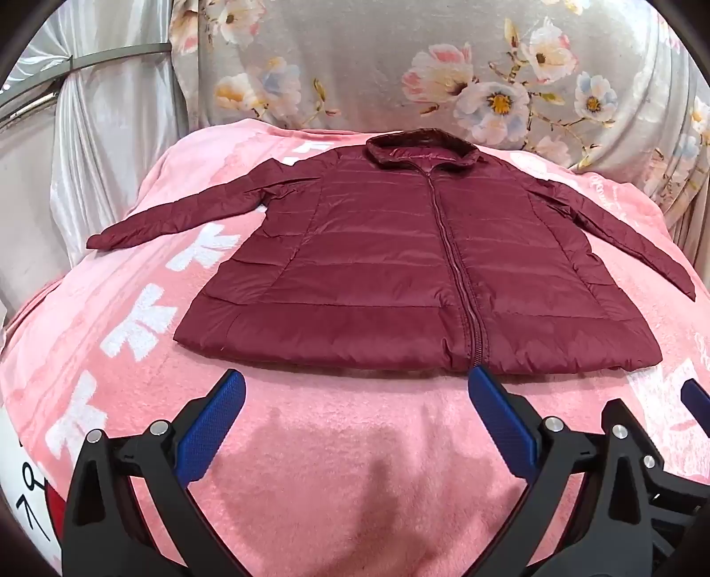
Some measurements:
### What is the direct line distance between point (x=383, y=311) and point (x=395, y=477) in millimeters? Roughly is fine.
115 mm

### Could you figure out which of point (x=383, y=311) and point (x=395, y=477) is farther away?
point (x=383, y=311)

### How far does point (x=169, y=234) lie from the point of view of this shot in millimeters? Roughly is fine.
360 mm

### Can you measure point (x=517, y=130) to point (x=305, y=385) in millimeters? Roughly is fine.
797 mm

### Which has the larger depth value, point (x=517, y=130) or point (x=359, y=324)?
point (x=517, y=130)

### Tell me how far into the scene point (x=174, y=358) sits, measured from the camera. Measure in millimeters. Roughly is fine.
198 mm

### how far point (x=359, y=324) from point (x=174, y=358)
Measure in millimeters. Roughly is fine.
166 mm

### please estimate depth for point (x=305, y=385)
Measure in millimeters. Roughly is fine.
186 mm

